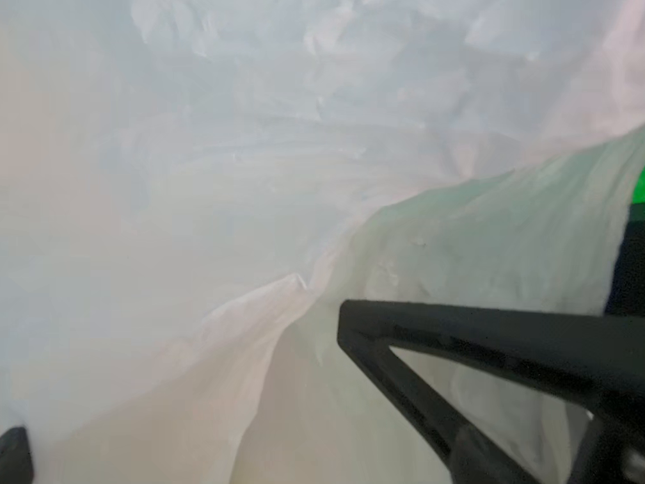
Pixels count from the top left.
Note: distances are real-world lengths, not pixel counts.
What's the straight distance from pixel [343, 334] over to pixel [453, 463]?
around 4.3 centimeters

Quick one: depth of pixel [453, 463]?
around 10.0 centimeters

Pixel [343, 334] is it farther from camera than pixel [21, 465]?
yep

